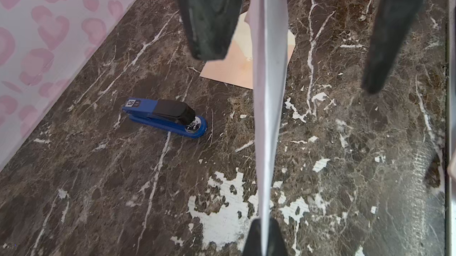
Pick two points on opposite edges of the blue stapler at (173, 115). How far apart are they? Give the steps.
Real size: about 14.7 cm
Endpoints: (125, 102), (206, 125)
Size in pixels = sqrt((206 - 125)^2 + (125 - 102)^2) = 84 px
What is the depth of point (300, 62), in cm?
44.5
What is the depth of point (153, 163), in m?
0.395
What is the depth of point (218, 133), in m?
0.402
